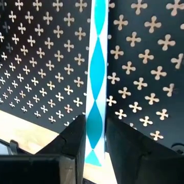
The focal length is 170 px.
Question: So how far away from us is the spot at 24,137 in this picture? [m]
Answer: around 0.412 meters

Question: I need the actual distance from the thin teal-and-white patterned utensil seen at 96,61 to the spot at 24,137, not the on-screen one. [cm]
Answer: around 39.1 centimeters

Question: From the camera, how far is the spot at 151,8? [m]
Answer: around 0.078 meters

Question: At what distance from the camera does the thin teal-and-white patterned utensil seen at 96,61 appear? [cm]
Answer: around 9.1 centimeters

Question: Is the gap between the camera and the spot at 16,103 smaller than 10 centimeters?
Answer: no

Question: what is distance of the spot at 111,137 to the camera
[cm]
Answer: around 9.1 centimeters

